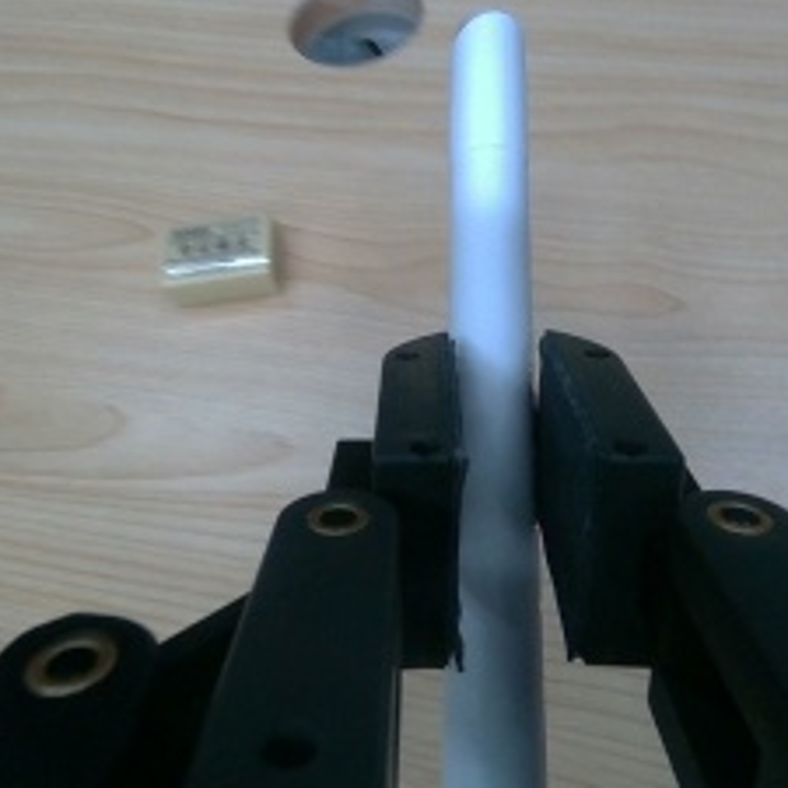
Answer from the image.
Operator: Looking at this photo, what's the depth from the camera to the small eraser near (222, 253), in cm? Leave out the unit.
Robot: 21.9
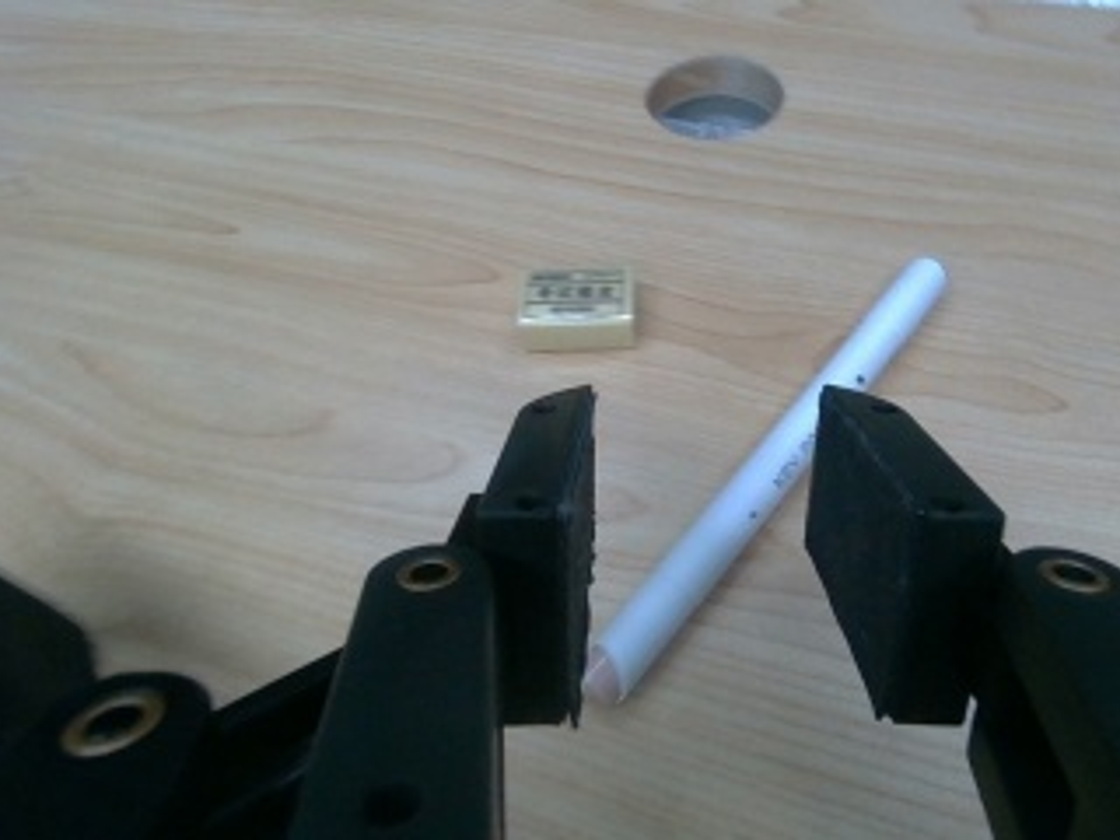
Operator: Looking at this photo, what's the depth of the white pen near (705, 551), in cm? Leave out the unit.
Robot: 17.0
